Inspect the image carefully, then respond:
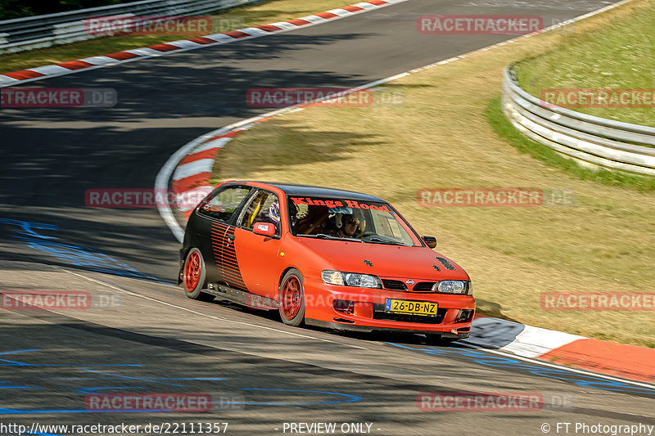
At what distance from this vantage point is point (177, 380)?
437 inches

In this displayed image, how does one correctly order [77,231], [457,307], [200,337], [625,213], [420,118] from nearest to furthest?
[200,337] < [457,307] < [77,231] < [625,213] < [420,118]

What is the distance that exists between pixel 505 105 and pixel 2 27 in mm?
15357

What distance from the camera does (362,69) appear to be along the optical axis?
172ft

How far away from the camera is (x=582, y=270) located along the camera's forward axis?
24.4 m

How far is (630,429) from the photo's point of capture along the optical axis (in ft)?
36.5

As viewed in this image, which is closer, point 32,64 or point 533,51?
point 32,64

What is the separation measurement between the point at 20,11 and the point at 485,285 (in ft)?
121

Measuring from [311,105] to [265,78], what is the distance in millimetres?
4364

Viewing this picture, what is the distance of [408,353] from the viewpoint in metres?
15.3

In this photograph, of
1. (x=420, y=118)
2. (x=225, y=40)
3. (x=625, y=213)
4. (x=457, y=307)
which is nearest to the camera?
(x=457, y=307)

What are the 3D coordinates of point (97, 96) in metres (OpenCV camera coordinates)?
(-5.58, -2.94, 41.78)

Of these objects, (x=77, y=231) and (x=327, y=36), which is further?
(x=327, y=36)

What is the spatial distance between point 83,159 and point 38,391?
884 inches

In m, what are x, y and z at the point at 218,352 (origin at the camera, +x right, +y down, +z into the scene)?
(-0.82, 1.01, 12.94)

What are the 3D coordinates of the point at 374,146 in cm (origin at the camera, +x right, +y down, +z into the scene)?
(103, -156, 3778)

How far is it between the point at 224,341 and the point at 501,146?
26496 mm

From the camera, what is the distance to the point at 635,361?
693 inches

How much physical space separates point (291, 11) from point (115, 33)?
13.1m

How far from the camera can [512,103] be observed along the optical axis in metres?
42.7

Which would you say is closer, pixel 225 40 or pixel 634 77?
pixel 634 77

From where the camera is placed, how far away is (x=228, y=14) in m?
67.7

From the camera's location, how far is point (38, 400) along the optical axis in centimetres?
981
